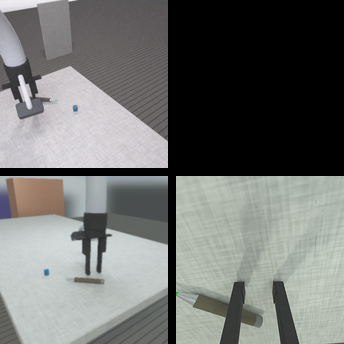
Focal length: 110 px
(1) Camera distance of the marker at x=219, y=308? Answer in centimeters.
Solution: Roughly 14.0 centimetres from the viewpoint.
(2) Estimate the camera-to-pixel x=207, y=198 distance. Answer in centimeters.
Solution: It's about 8.6 centimetres away.
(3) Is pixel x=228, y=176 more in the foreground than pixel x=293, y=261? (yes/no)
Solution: Yes
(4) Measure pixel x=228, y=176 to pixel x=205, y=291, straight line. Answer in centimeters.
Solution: Approximately 12.3 centimetres.
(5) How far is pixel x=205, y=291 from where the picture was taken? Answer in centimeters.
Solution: Somewhere near 14.2 centimetres.
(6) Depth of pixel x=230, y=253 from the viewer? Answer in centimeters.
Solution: Maybe 11.2 centimetres.
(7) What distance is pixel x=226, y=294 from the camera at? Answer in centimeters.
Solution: I'd say 14.5 centimetres.
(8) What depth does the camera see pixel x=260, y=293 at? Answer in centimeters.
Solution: It's roughly 14.5 centimetres from the lens.
